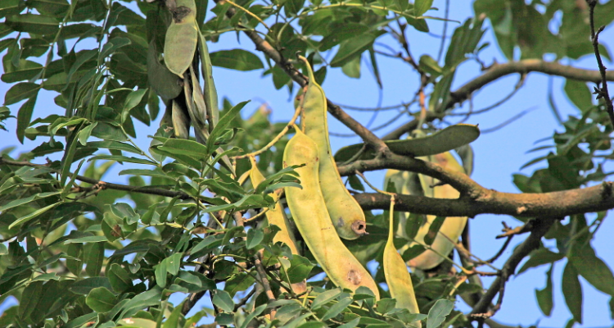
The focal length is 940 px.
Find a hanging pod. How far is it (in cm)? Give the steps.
Pixel: (327, 166)
Edges: (301, 56), (352, 239)
Size in pixels = √((352 − 301)² + (239 − 56)²) = 190 px
Actual size ≈ 13.7 cm
Depth = focal length × actual size / size in pixels = 940 × 13.7 / 190 = 67.8 cm
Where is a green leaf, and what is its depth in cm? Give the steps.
Pixel: (572, 291)
Edges: (567, 262), (579, 322)
Size in pixels = √((579 − 567)² + (322 − 262)²) = 61 px
Actual size ≈ 5.8 cm
Depth = focal length × actual size / size in pixels = 940 × 5.8 / 61 = 89.4 cm
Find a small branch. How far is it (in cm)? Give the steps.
Pixel: (511, 269)
Edges: (476, 317), (551, 216)
Size in pixels = √((551 − 476)² + (317 − 216)²) = 126 px
Actual size ≈ 11.3 cm
Depth = focal length × actual size / size in pixels = 940 × 11.3 / 126 = 84.3 cm
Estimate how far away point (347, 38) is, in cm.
83.9
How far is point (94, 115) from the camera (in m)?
0.627
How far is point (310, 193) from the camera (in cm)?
66.6
